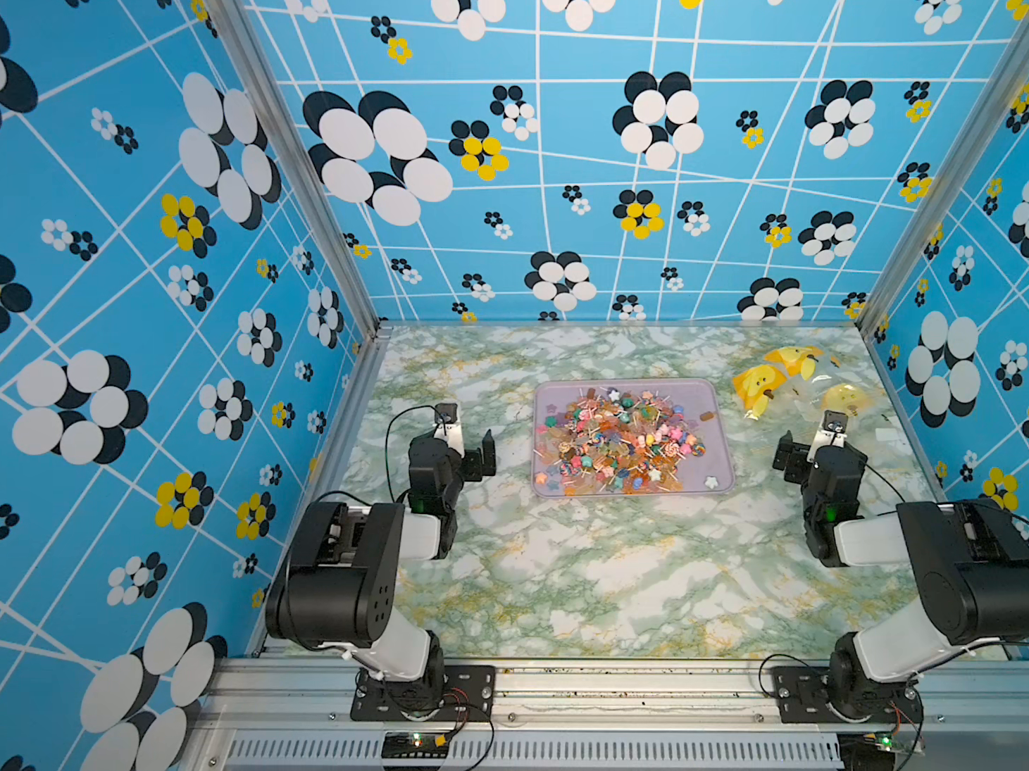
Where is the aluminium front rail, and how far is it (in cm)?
(544, 717), 74.1 cm
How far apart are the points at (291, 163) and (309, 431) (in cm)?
50.4
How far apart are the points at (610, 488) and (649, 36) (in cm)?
75.8
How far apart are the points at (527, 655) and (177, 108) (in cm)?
92.0
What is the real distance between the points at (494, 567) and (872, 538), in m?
0.57
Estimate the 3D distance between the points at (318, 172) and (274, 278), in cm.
22.5
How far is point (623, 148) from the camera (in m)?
0.94
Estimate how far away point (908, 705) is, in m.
0.73
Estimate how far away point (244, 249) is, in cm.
83.6
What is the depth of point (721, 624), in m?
0.81
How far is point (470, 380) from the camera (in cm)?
113.0
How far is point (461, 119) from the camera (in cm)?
90.4
